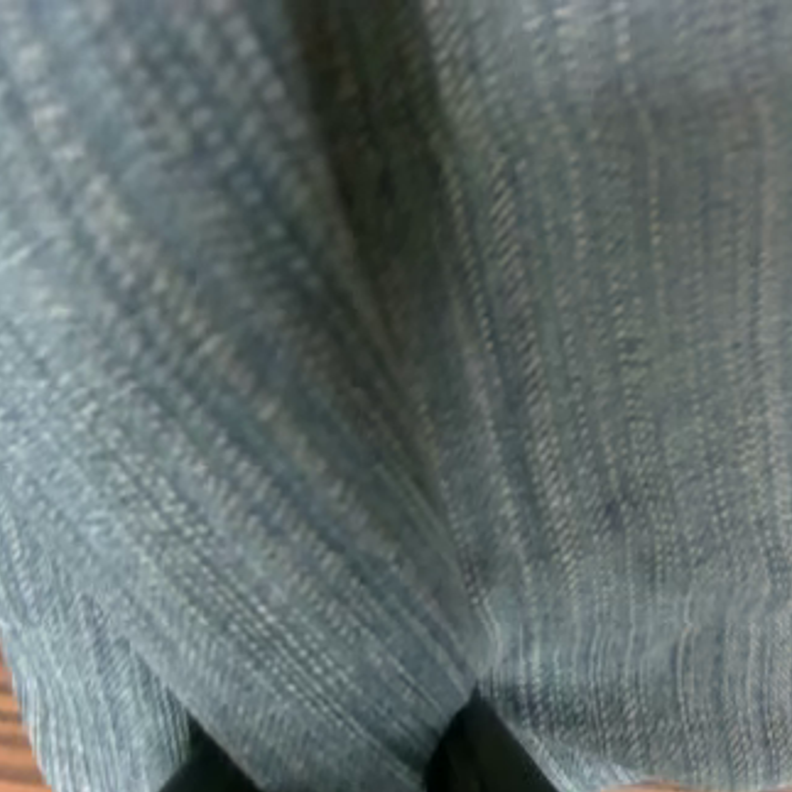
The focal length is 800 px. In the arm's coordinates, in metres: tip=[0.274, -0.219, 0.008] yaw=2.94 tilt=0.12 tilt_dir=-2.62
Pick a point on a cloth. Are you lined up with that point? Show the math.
Cloth: pixel (516, 349)
Spot straight below the gripper: (359, 719)
Error right in the image ≈ 0.020 m
Error up in the image ≈ 0.042 m
Image right, in the arm's axes = (cos(yaw), sin(yaw)) = (cos(2.94), sin(2.94)) = (-0.980, 0.200)
Image up, in the arm's axes = (-sin(yaw), cos(yaw)) = (-0.200, -0.980)
Move = error right * image right + error up * image up = 0.020 * (-0.980, 0.200) + 0.042 * (-0.200, -0.980) = (-0.028, -0.037) m
Goal = tip + move = (0.274, -0.219) + (-0.028, -0.037) = (0.246, -0.256) m
Distance to move = sqrt((-0.028)^2 + (-0.037)^2) = 0.046 m
Lined up (within 0.02 m)? 0.046 >= 0.02, so no
